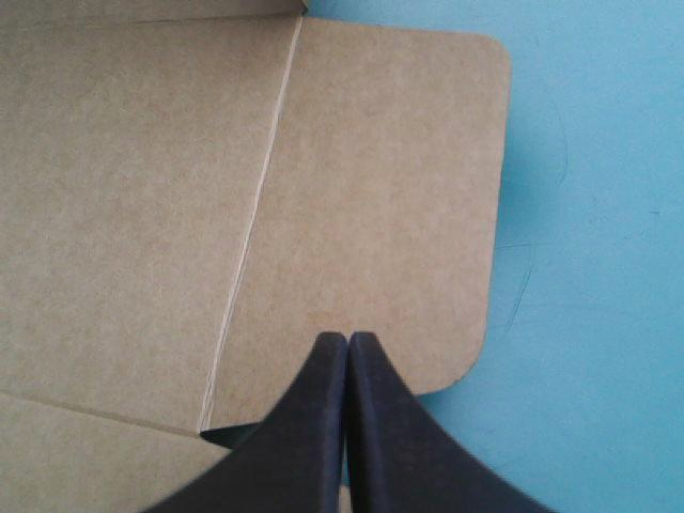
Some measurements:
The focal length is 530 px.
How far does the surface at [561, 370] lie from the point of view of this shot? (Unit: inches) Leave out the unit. 8.1
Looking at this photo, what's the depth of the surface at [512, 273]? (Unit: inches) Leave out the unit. 8.8
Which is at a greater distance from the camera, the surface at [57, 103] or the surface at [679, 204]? surface at [57, 103]
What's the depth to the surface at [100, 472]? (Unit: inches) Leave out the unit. 8.1
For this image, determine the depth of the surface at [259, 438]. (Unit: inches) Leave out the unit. 3.0
